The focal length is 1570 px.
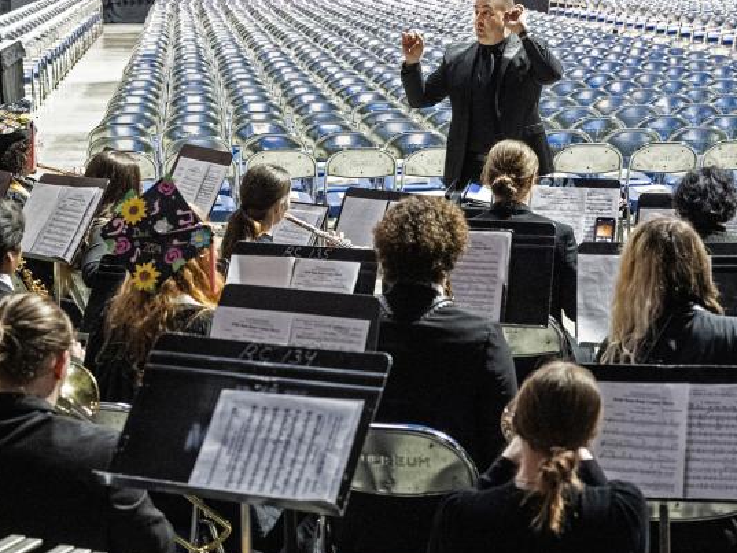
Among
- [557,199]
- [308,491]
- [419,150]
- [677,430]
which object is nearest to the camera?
[308,491]

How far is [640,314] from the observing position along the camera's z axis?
4.40 metres

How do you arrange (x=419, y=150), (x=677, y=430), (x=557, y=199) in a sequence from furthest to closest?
(x=419, y=150)
(x=557, y=199)
(x=677, y=430)

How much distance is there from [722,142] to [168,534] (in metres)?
7.86

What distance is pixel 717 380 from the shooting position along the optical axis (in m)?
3.59

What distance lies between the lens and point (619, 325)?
447cm

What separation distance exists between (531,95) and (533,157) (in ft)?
7.15

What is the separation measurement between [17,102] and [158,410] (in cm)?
1542

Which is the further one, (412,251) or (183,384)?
(412,251)

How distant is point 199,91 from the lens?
520 inches

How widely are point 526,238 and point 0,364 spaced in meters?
2.53

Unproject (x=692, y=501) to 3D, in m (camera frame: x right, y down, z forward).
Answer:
(0.75, 0.52, 3.60)

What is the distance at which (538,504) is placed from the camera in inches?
128

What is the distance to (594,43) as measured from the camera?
19587mm

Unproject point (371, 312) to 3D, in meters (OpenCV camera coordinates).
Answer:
(0.01, 0.09, 4.10)

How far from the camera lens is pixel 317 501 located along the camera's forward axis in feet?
9.87

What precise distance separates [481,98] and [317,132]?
294 centimetres

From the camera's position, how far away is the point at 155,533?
335cm

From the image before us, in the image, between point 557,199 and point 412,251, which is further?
point 557,199

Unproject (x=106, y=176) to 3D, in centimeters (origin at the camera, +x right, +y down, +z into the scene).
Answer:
(-108, -42, 664)

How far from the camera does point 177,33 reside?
68.3ft

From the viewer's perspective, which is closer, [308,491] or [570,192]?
[308,491]

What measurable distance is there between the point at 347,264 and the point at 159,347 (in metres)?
1.78
